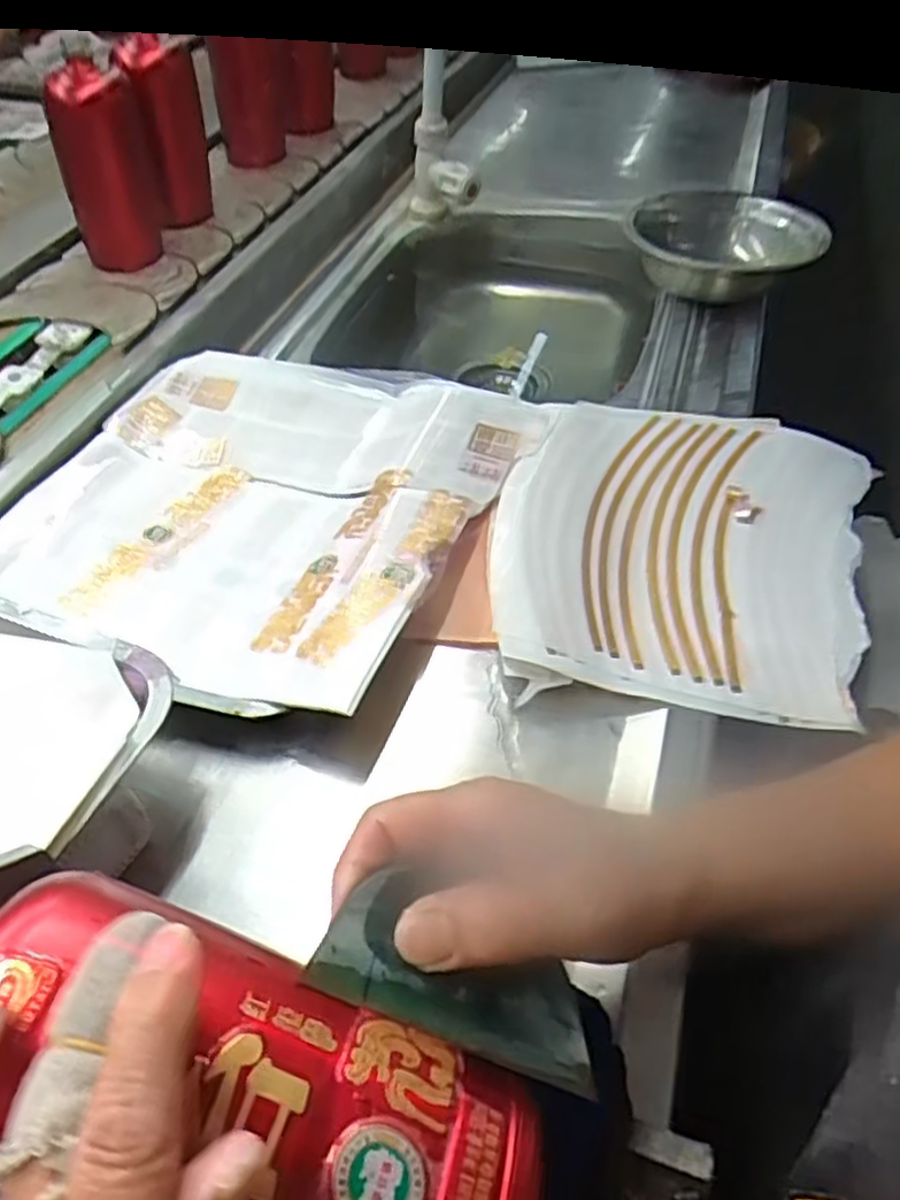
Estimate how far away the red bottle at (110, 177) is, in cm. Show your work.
Endpoints: (77, 55), (133, 272)
Actual size ≈ 23.1 cm
Apparent size = sqrt((133 - 77)^2 + (272 - 55)^2) = 224 px
Focal length ≈ 790 px
Depth = focal length * actual size / apparent size = 790 * 23.1 / 224 = 81.5 cm
